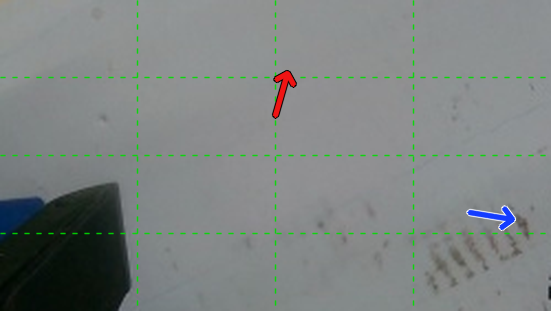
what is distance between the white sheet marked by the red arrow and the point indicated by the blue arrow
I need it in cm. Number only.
16.8
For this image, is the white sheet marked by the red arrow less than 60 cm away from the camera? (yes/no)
Yes.
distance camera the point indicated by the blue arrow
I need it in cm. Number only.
29.3
